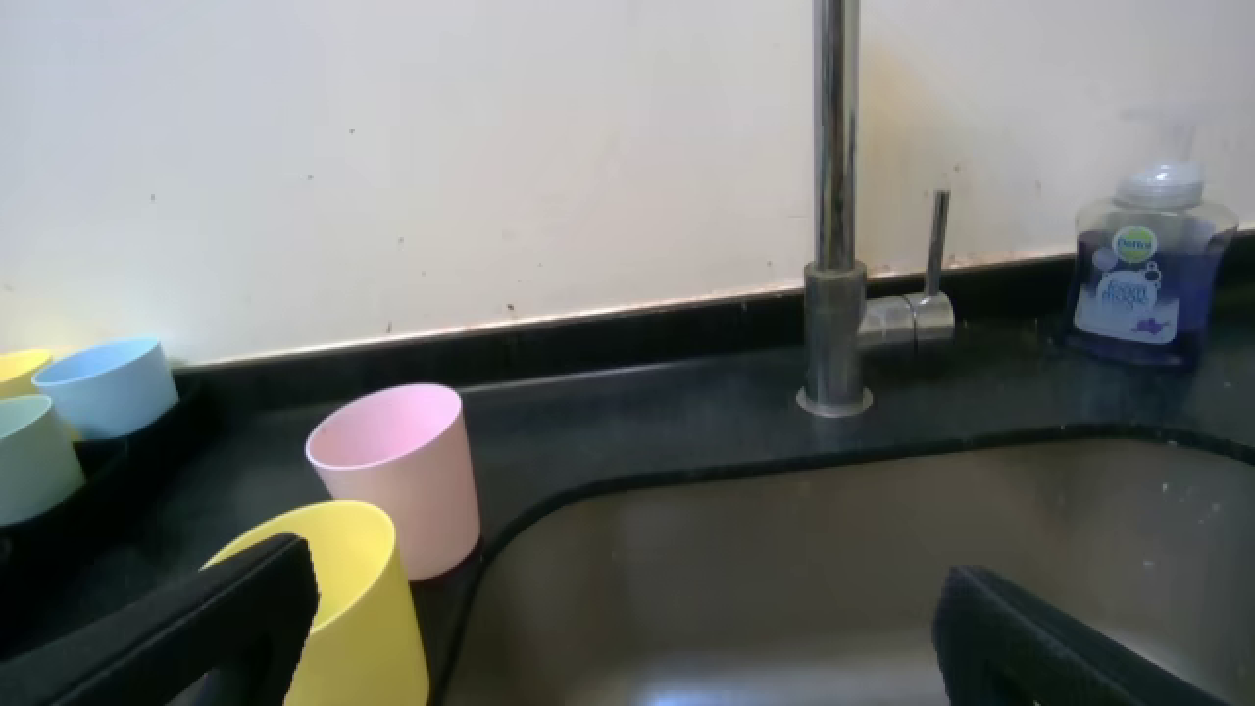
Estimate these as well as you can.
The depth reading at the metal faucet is 0.393 m.
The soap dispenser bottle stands 0.118 m high.
